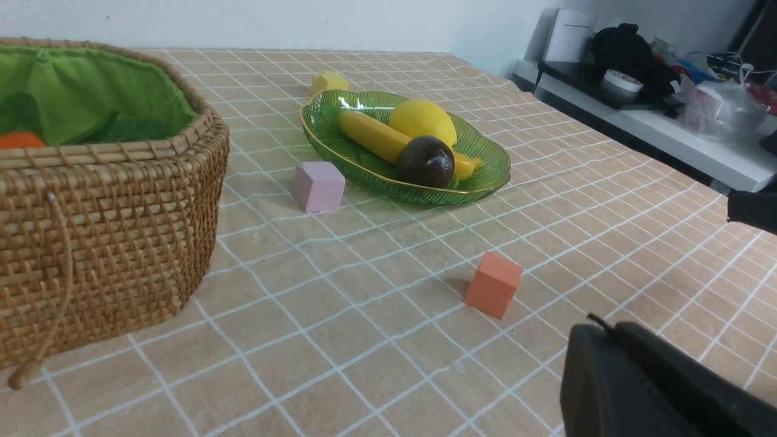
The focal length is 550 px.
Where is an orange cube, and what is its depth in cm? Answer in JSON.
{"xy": [495, 283], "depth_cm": 45.0}
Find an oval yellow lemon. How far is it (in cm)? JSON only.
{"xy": [419, 119], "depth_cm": 62.8}
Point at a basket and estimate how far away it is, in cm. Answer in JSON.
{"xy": [109, 205], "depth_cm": 28.5}
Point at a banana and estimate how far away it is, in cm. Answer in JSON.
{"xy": [373, 135], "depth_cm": 63.9}
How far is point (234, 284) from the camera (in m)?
0.41
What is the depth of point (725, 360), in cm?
50.3
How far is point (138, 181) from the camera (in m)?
0.29
